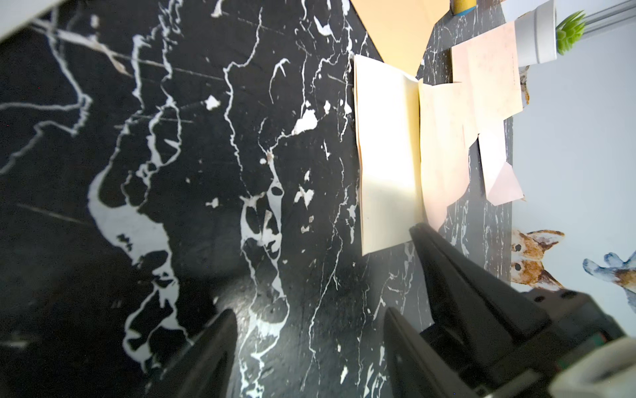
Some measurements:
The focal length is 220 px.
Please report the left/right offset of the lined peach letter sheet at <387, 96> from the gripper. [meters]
Looks like 0.067 m right.

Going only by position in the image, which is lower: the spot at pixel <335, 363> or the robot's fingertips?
In the image, the spot at pixel <335, 363> appears lower than the robot's fingertips.

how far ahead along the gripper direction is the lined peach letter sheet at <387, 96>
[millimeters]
Around 149 mm forward.

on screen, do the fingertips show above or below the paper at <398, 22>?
The fingertips appear below the paper at <398, 22> in the photo.

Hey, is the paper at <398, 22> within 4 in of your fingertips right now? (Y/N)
N

